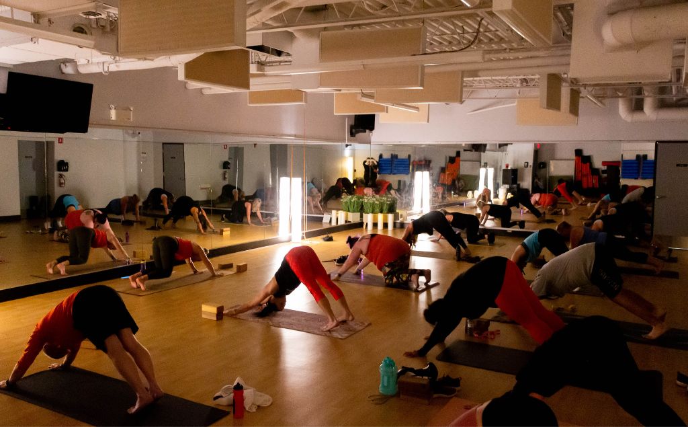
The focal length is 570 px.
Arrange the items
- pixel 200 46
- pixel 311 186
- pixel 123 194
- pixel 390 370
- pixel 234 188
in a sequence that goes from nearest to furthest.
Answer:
1. pixel 200 46
2. pixel 390 370
3. pixel 123 194
4. pixel 234 188
5. pixel 311 186

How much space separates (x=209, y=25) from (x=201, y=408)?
2424mm

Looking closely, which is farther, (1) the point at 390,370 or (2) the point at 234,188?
(2) the point at 234,188

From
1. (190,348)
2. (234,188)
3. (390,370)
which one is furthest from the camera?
(234,188)

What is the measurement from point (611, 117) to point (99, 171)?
30.7ft

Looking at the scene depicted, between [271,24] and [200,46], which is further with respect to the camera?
[271,24]

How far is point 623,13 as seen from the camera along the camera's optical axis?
4.11 meters

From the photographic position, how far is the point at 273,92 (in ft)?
29.4

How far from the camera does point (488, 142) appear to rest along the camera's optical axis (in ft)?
40.5

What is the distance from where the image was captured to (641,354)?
4.87m

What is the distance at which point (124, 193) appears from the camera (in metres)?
7.99

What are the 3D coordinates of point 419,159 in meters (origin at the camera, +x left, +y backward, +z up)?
(-1.82, -13.77, 1.31)

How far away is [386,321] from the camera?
19.1 feet

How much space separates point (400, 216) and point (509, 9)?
10.5m

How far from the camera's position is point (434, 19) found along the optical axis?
21.6 feet

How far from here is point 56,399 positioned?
3.85 m

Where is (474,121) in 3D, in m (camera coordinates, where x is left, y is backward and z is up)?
(-2.84, -12.46, 2.01)

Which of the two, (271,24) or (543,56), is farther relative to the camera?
(543,56)

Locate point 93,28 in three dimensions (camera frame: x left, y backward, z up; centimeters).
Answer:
(230, -524, 170)

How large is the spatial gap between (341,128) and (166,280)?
6731mm

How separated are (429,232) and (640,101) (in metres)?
5.86

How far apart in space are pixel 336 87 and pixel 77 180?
11.8 ft

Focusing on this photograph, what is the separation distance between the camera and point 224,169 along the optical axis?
970 cm
